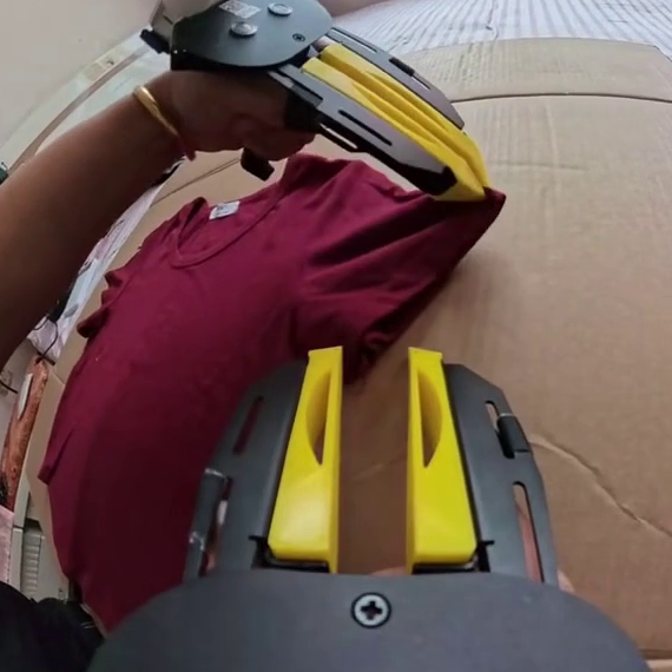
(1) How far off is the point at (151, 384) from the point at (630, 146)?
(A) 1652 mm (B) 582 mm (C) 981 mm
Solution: B
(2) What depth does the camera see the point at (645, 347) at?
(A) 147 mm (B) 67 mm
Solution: A
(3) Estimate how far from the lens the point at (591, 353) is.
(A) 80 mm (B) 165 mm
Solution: B
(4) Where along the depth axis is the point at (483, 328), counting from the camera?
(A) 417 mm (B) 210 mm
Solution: B
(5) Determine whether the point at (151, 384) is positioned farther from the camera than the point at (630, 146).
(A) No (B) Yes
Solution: B
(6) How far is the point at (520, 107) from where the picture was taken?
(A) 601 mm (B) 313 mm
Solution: B
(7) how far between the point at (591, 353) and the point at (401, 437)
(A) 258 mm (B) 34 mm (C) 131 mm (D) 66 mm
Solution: C
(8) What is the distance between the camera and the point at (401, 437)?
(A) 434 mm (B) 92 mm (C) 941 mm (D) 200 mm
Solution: D
